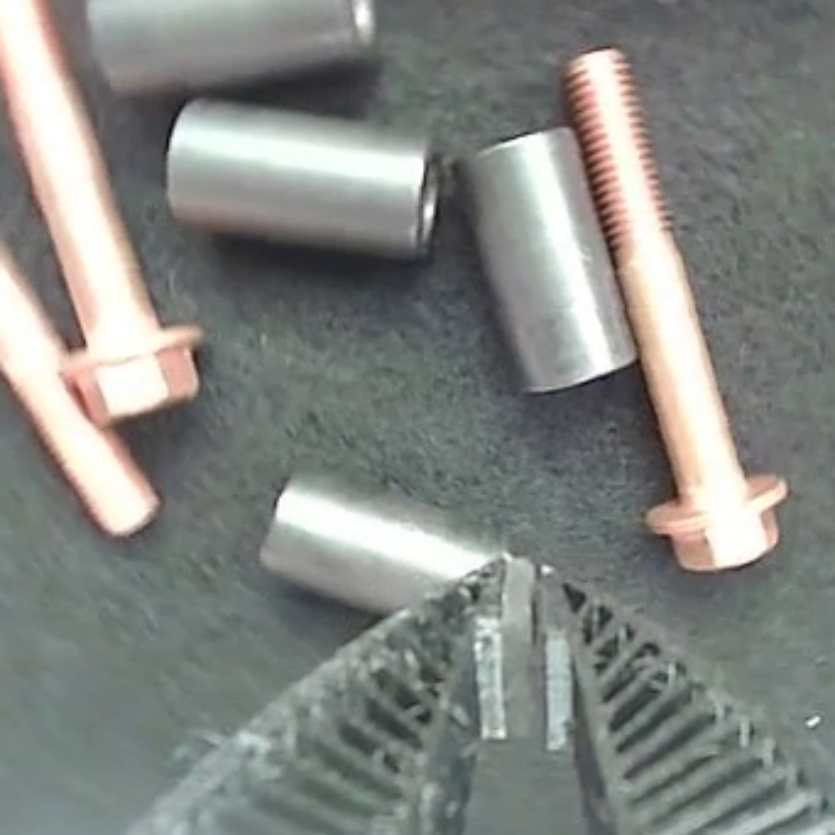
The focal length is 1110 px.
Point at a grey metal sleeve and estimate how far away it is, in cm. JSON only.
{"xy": [539, 236], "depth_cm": 15.4}
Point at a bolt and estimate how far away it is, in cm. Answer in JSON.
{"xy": [718, 525], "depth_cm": 16.1}
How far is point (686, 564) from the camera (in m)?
0.166
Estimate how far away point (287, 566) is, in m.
0.166
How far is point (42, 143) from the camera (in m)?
0.159
